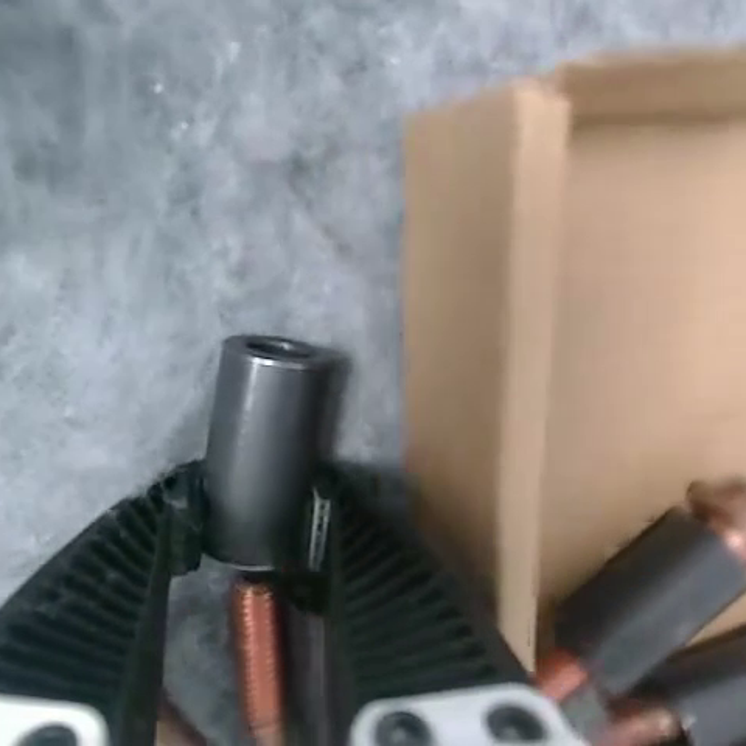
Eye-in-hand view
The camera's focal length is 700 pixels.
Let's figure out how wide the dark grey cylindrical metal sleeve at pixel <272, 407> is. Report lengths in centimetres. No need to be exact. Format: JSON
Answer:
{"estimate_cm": 2}
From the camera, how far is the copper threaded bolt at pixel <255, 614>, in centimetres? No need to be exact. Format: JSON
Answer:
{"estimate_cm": 12}
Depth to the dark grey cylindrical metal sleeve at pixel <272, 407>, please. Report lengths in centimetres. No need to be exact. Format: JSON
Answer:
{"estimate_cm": 11}
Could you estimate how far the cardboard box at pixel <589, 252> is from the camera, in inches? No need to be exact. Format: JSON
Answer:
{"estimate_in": 5}
